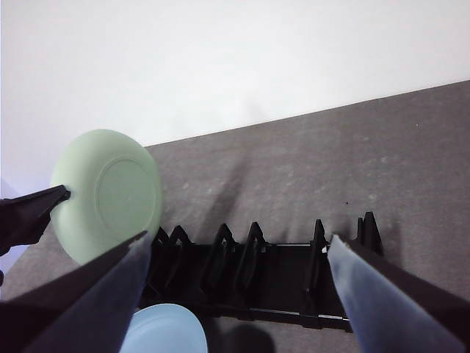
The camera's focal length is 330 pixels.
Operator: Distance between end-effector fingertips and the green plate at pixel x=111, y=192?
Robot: 33.6 centimeters
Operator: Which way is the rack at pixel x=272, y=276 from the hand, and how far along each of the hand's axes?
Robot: right by 4.6 centimeters, down by 23.8 centimeters, forward by 27.9 centimeters
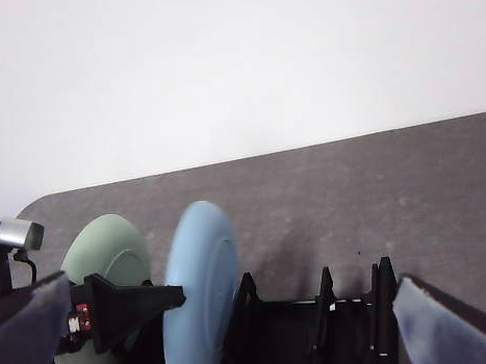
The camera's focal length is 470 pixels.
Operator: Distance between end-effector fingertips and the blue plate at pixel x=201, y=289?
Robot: 31.7 centimeters
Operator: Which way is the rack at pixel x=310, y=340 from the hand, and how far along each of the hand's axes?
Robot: right by 7.3 centimeters, down by 22.2 centimeters, forward by 25.3 centimeters
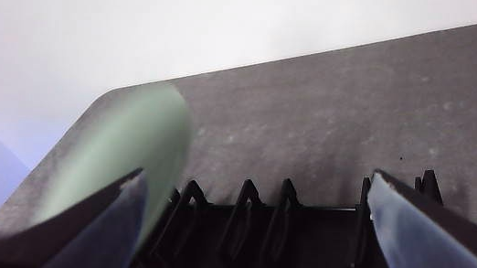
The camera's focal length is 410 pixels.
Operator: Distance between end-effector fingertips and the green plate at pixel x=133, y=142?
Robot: 30.2 centimeters
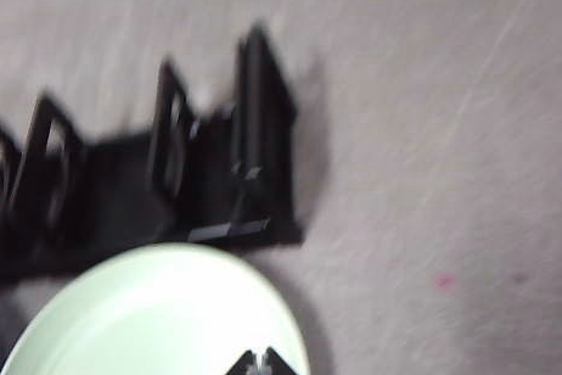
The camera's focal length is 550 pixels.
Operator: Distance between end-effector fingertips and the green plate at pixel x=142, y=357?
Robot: 23.0 centimeters
